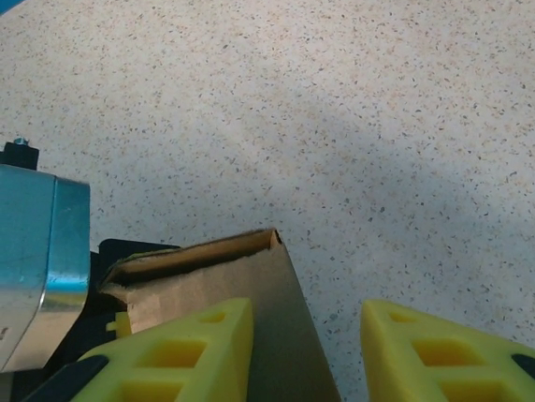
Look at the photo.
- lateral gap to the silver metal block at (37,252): 7cm left
